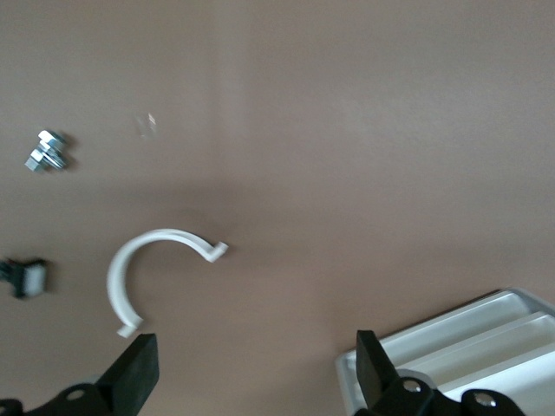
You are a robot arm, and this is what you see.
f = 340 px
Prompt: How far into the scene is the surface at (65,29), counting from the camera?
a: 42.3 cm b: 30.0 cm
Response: a: 42.3 cm

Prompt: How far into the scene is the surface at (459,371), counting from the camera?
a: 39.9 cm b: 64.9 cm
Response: a: 39.9 cm

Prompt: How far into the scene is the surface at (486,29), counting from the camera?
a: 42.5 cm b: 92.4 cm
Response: a: 42.5 cm

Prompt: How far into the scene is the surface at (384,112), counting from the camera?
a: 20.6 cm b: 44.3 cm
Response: b: 44.3 cm

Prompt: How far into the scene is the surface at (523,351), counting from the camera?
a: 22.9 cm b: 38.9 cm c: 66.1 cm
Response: b: 38.9 cm

